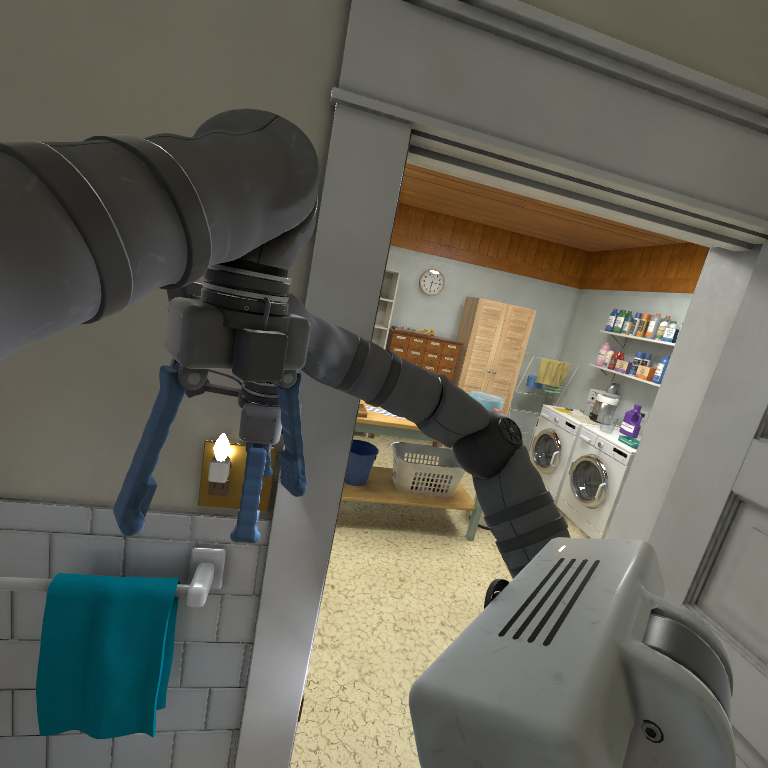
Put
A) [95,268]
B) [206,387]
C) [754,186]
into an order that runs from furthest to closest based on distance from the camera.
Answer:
[754,186]
[206,387]
[95,268]

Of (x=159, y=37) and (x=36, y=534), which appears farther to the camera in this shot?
(x=36, y=534)

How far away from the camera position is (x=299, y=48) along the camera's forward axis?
543 mm

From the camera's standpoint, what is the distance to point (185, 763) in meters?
0.805

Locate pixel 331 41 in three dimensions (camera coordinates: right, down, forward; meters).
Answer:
(-0.072, -0.468, 0.547)

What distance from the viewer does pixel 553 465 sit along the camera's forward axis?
12.649 feet

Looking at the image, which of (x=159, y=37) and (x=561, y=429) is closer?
(x=159, y=37)

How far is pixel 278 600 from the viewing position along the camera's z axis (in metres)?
0.735

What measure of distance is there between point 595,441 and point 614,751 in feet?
12.324

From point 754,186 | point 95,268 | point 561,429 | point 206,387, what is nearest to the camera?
point 95,268

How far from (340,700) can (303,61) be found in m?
2.073

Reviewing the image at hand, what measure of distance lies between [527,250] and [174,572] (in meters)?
4.905

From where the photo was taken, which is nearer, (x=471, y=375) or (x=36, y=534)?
(x=36, y=534)

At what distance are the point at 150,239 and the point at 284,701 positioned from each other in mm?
933

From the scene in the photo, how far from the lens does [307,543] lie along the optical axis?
2.347ft

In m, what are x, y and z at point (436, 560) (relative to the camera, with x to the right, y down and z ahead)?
(0.352, 1.184, 2.685)

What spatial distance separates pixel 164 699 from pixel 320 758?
3.590 ft

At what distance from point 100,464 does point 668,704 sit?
0.738 meters

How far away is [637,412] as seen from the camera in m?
3.536

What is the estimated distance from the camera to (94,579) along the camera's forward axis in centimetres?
61.2

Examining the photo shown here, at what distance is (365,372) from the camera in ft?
1.602

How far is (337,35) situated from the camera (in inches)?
21.53

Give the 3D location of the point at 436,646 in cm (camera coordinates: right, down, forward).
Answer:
(26.4, 131.9, 201.1)
